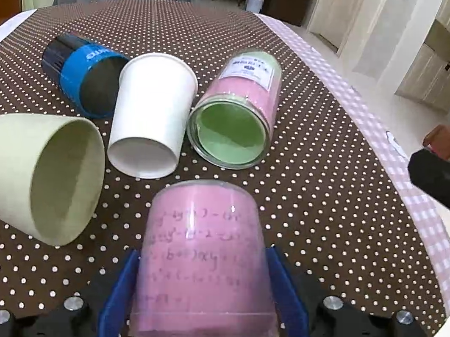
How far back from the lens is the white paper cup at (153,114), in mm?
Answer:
174 mm
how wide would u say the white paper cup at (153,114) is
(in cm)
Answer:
5.6 cm
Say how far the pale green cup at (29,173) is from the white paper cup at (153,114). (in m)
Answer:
0.096 m
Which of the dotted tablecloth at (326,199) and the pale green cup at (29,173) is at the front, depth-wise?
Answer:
The pale green cup
